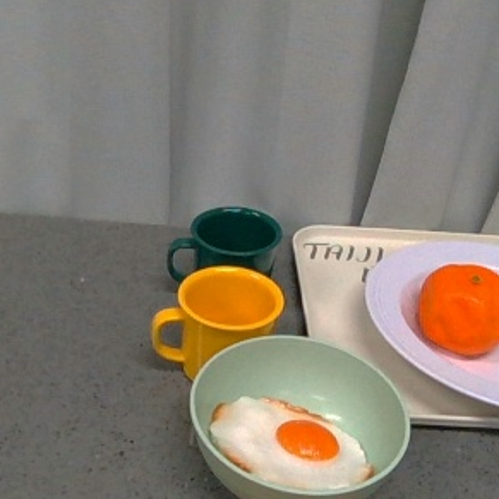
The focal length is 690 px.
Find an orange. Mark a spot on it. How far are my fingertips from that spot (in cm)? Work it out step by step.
Where the fingertips would meet: at (267, 414), depth ≈ 10.2 cm
Orange: at (467, 306), depth ≈ 52.8 cm
Ahead = object depth - fingertip depth = 52.8 - 10.2 = 42.6 cm
Right of the fingertips ≈ 19.8 cm
Down from the fingertips ≈ -0.6 cm
Straight-line distance = √(ahead² + right² + down²) = √(42.6² + 19.8² + (-0.6)²) = 47.0 cm
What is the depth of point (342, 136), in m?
0.648
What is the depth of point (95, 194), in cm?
70.7
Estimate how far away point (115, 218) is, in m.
0.724
